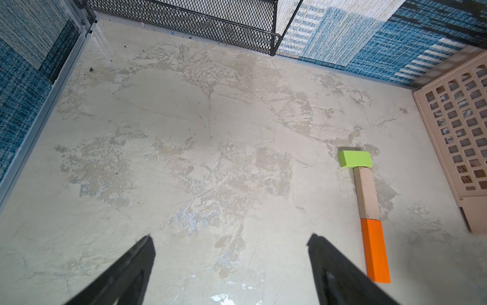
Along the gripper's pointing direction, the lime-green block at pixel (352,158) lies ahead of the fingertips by 23 centimeters.
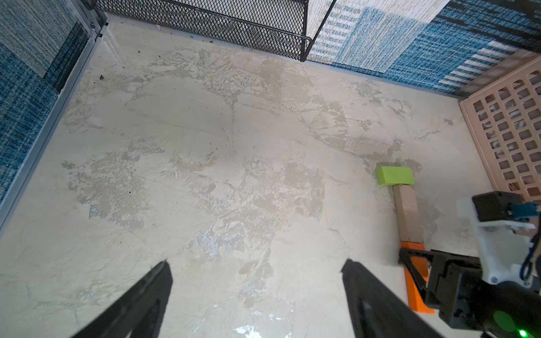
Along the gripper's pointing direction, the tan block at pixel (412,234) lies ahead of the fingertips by 17 centimeters.
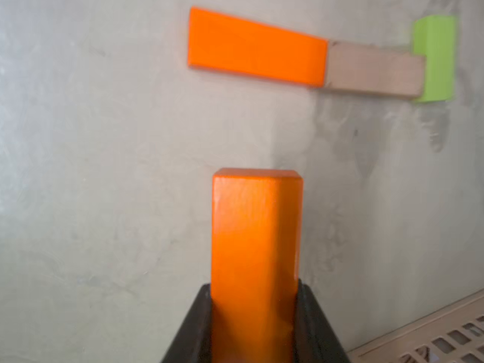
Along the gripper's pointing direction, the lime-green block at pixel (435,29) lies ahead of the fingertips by 16 centimeters.
